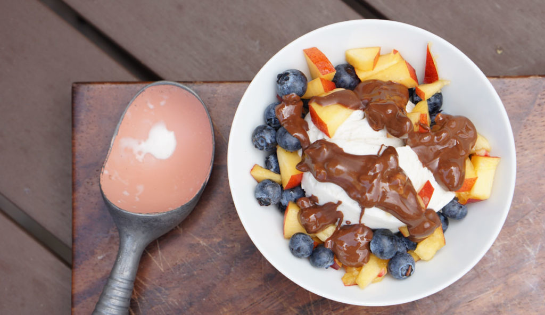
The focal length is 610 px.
Compute the real length of the peach slice at <398, 74>. Round it.
=> 3 cm
Compute the real length of the scoop of white ice cream at <366, 145>. Round it.
=> 8 cm
I'd like to know the distance between the scoop of white ice cream at <366, 145> and the white ceramic bowl at <456, 102>. Round it.
=> 6 cm
What depth does the camera see the scoop of white ice cream at <366, 145> at? Round it.
=> 32 cm
Let's figure out how wide the white ceramic bowl at <456, 102> is. Round it.
=> 15 cm
distance from camera to the white ceramic bowl at <456, 102>? Round it.
=> 35 cm
